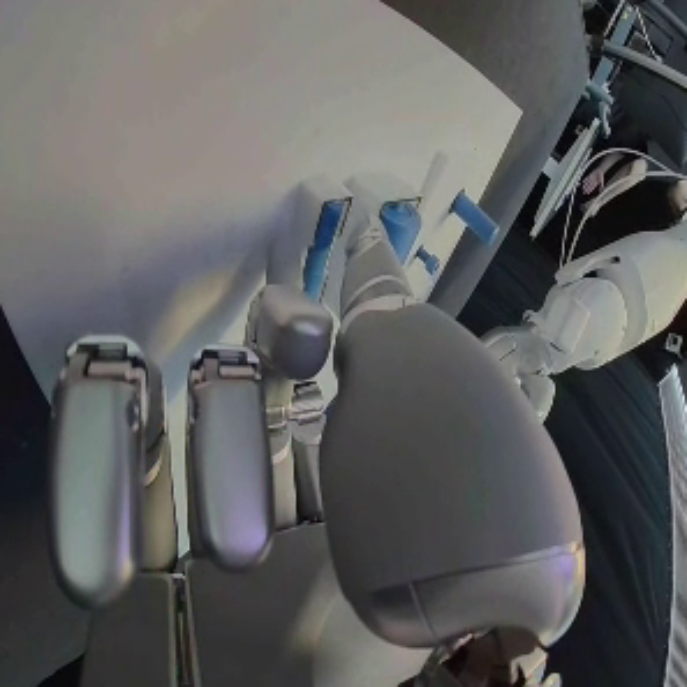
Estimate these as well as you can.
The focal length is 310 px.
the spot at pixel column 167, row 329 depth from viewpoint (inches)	4.3
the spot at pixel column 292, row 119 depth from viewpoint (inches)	3.8
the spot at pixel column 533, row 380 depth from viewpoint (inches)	14.0
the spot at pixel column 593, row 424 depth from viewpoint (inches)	52.3
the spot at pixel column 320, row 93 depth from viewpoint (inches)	3.8
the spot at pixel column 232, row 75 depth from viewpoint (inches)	2.9
